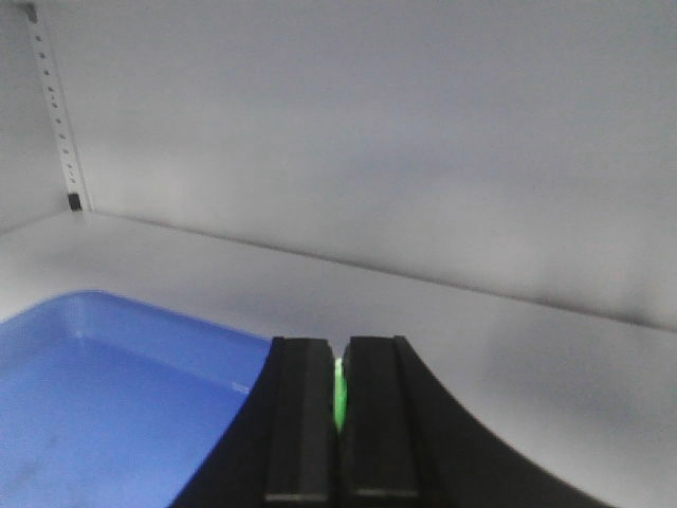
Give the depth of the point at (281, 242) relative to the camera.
Approx. 569 mm
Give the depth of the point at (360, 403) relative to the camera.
Approx. 91 mm
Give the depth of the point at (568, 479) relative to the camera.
Approx. 284 mm
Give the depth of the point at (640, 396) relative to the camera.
Approx. 340 mm
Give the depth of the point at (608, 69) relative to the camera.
Approx. 369 mm
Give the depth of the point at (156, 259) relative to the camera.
Approx. 556 mm
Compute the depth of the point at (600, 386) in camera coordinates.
Approx. 350 mm
